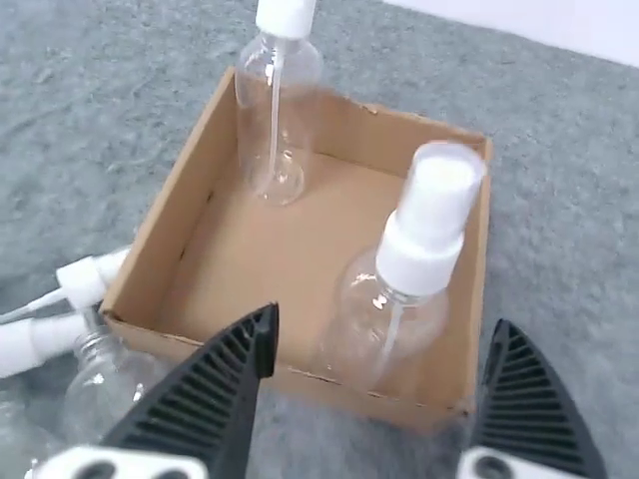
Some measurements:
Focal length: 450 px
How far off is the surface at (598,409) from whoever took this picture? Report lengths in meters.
0.264

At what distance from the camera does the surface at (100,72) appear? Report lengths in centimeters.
34.6

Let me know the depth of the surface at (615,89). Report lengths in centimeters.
43.1

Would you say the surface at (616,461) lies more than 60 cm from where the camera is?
no

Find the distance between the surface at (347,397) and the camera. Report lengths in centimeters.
22.7

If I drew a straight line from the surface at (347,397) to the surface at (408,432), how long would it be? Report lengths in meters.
0.045

